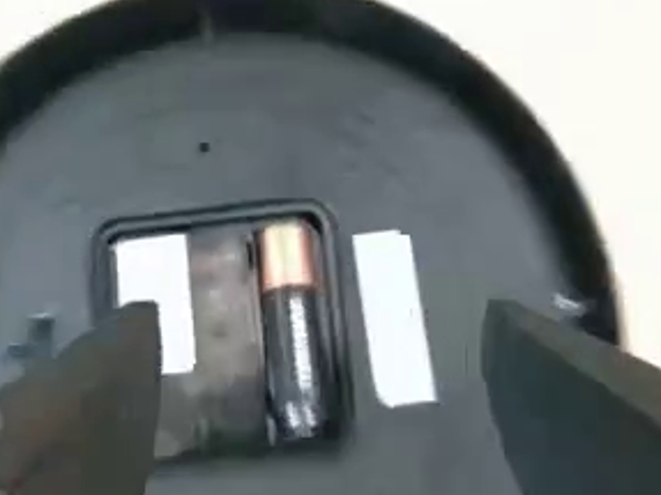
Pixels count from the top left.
**Question:** how much farther is the surface at (31, 325) compared to the surface at (563, 459)
[centimetres]
**Answer:** 10.8 cm

**Question:** What's the distance between the surface at (19, 330) and the surface at (203, 397)? [centimetres]
**Answer:** 5.6 cm

**Question:** What's the distance from my viewpoint to the surface at (19, 330)? [centimetres]
**Answer:** 19.7 cm

**Question:** The surface at (203, 397) is how far from the camera? [centimetres]
**Answer:** 18.6 cm

**Question:** Length of the straight line joining the surface at (371, 406) and the surface at (31, 325)? [centimetres]
**Answer:** 9.3 cm

**Question:** From this vantage point, how far off is the surface at (236, 390)? [centimetres]
**Answer:** 18.6 cm

**Question:** Using depth, how far is the surface at (563, 459) from the surface at (236, 390)? [centimetres]
**Answer:** 11.0 cm

**Question:** What is the depth value of the surface at (371, 406)? [centimetres]
**Answer:** 19.2 cm

